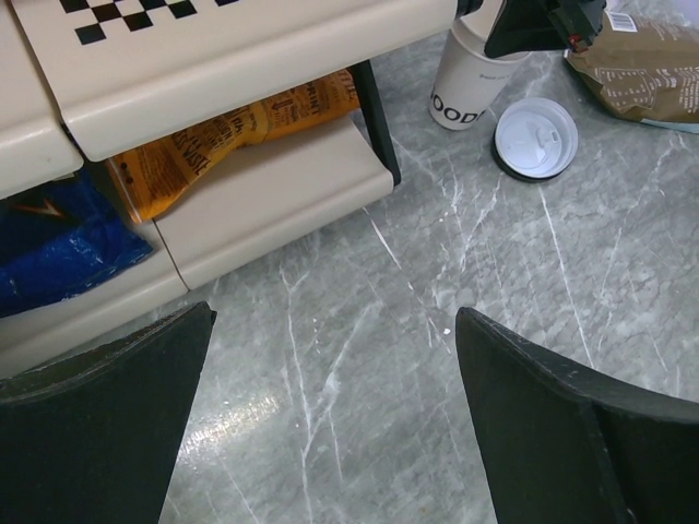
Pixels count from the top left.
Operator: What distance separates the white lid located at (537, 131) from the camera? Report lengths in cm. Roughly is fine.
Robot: 49 centimetres
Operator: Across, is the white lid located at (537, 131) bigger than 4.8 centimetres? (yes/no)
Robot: Yes
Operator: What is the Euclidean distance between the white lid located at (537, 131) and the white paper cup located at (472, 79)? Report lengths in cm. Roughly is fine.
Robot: 12 centimetres
